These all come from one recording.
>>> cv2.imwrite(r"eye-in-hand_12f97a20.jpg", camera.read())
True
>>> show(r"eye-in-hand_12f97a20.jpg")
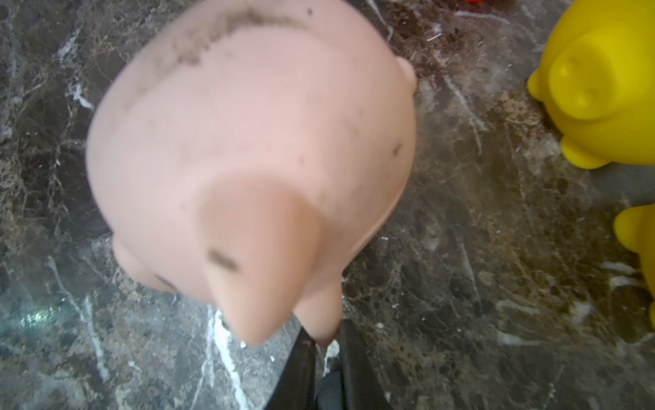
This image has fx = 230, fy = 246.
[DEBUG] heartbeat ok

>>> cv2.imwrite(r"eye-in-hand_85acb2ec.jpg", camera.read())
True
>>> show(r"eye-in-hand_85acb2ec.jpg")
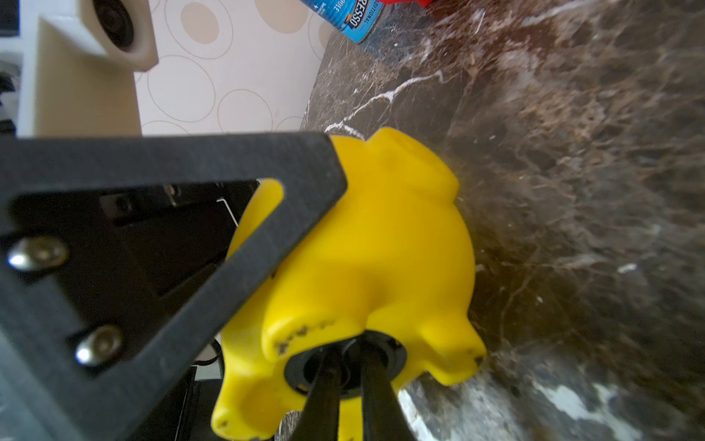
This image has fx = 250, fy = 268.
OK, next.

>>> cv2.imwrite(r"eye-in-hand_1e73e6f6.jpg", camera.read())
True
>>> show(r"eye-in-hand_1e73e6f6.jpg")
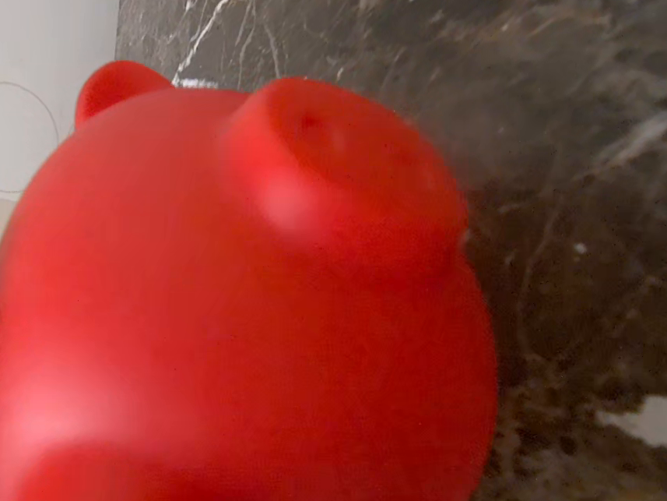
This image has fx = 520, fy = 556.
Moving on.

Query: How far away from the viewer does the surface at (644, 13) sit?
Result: 10.8 centimeters.
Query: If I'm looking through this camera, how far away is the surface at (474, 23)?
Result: 13.7 centimeters.
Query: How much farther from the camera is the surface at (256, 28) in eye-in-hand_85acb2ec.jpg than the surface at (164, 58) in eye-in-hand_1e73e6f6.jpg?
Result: 13.4 centimeters.
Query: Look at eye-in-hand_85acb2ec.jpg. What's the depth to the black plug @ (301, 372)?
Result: 8.2 centimeters.
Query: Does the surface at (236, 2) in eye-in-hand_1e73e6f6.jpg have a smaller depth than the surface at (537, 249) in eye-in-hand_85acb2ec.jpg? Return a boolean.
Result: False
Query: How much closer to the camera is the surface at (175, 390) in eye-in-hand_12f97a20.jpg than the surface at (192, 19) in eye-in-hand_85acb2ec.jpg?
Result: 30.5 centimeters.
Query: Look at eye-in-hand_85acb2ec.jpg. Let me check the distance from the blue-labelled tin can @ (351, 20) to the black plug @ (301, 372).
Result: 34.3 centimeters.
